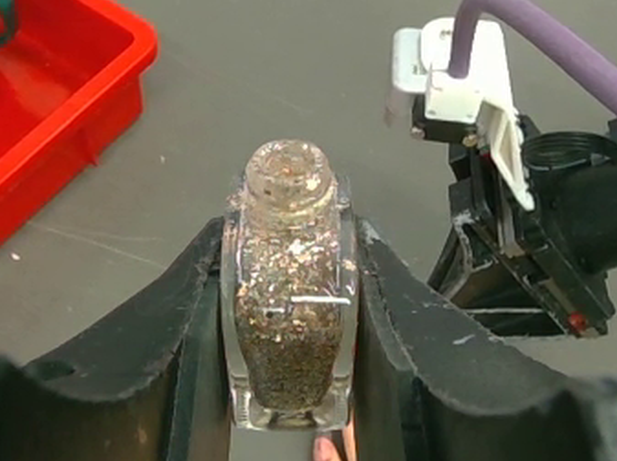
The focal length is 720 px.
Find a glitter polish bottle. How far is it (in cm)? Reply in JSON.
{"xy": [288, 247], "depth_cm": 10.4}
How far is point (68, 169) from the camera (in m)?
0.464
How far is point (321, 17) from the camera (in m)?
0.577
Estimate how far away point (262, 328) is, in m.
0.103
